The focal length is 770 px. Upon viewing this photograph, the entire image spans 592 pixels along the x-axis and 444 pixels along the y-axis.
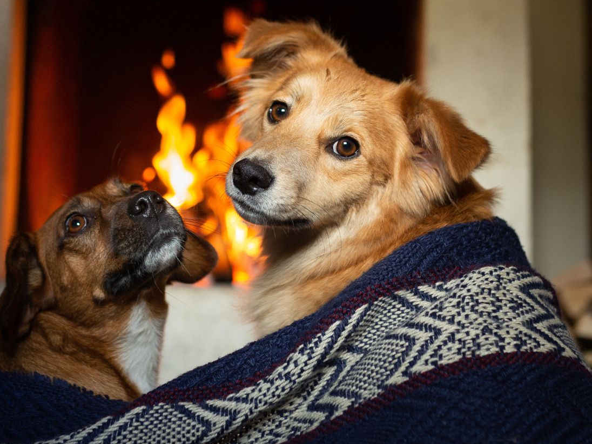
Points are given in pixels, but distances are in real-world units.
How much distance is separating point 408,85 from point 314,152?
0.23m

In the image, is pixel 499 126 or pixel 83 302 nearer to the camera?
pixel 83 302

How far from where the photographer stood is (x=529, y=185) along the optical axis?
2496 mm

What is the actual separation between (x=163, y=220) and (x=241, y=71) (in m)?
0.64

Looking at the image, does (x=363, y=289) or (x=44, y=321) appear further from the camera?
(x=44, y=321)

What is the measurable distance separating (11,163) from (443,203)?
1652mm

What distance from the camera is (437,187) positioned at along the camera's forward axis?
146 cm

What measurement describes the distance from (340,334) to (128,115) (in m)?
2.02

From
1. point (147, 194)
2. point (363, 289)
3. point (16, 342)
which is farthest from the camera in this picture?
point (147, 194)

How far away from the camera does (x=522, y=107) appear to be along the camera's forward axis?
2517 millimetres

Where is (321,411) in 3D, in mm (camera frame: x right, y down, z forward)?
(30, 230, 952)

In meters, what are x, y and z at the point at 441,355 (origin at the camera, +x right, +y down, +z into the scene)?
(0.17, 0.15, 0.92)

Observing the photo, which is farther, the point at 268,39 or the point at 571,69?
the point at 571,69

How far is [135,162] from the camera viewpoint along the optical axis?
283cm

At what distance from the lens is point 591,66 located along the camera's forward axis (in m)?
3.46

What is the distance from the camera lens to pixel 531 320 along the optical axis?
3.22 ft

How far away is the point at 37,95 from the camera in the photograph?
265 centimetres

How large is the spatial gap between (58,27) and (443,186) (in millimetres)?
1818

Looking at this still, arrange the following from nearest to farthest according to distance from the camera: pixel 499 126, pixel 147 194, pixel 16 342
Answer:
pixel 16 342 < pixel 147 194 < pixel 499 126

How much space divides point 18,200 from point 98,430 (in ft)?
5.96

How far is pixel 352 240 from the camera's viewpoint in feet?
4.86

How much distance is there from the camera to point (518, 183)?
2.50 metres

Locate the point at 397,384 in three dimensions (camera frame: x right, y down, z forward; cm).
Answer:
(12, 19, 91)
